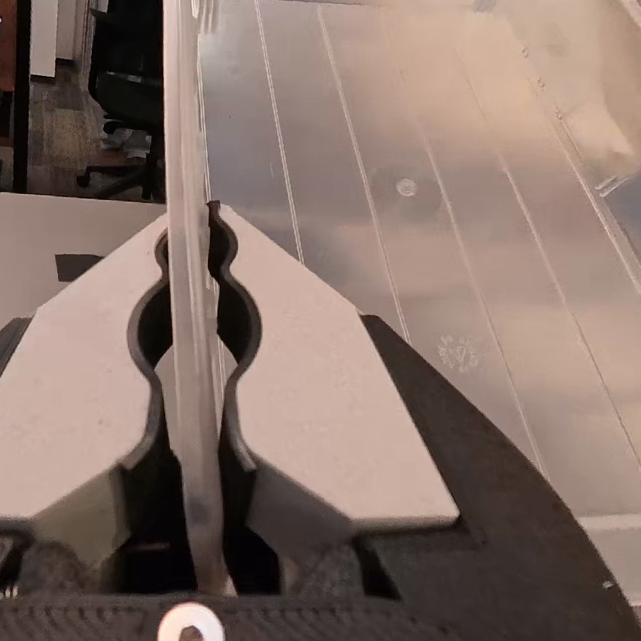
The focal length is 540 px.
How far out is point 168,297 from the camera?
10.2cm

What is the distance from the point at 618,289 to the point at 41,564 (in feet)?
0.786

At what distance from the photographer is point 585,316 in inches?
9.33

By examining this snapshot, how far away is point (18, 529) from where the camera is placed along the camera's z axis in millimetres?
58

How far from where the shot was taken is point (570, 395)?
0.723ft

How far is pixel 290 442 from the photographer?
7.5cm

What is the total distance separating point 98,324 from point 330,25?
0.256m

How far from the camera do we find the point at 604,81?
0.266 metres

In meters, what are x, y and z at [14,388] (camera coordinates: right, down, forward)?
(-0.046, 0.010, 0.073)

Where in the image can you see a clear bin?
(456, 182)

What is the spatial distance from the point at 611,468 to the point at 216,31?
0.247 m

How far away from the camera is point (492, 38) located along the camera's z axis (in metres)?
0.306

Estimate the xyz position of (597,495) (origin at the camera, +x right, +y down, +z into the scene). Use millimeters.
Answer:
(83, 54, 207)

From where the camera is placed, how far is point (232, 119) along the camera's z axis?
23.6cm

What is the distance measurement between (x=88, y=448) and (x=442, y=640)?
44mm
